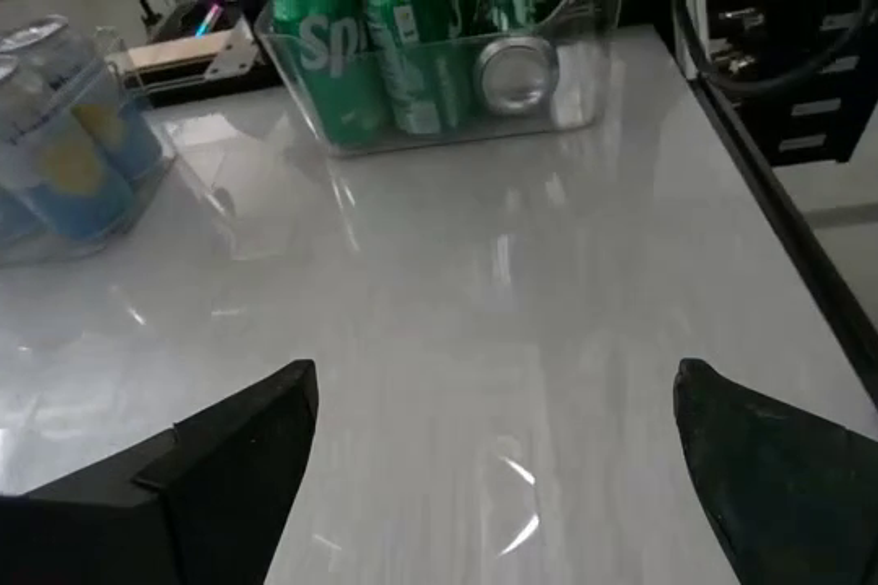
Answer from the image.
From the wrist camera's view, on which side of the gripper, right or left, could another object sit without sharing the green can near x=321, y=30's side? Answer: right
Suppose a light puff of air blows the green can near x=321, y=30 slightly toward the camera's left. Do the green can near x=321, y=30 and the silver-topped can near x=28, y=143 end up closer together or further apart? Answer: closer together
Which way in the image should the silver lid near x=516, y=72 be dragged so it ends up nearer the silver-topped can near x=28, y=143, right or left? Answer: left
